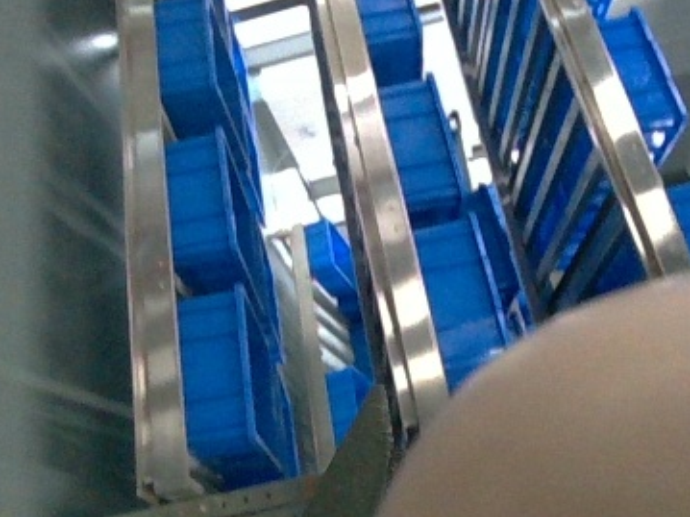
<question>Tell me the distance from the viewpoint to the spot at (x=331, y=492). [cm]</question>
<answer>9.8 cm</answer>
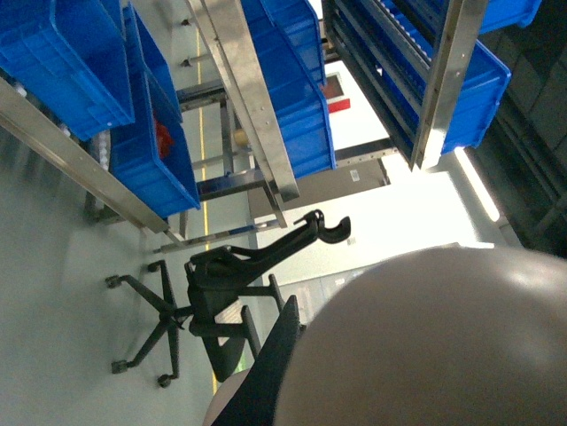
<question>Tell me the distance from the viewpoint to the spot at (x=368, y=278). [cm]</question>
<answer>7.6 cm</answer>
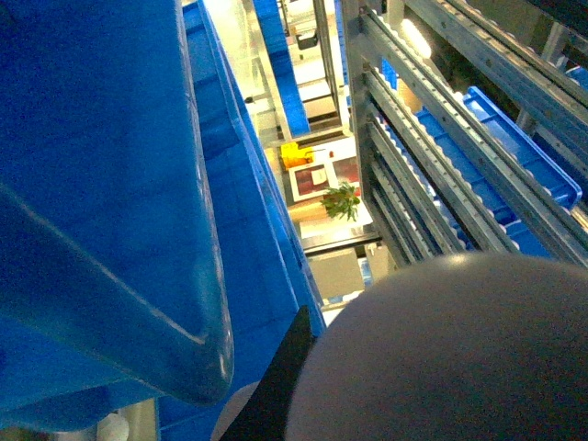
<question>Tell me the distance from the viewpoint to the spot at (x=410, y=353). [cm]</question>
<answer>5.8 cm</answer>
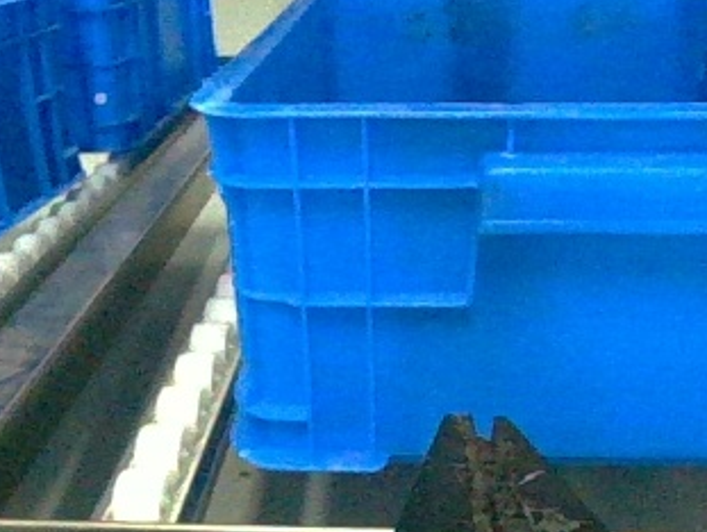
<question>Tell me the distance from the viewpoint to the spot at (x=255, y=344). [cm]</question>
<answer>38.2 cm</answer>
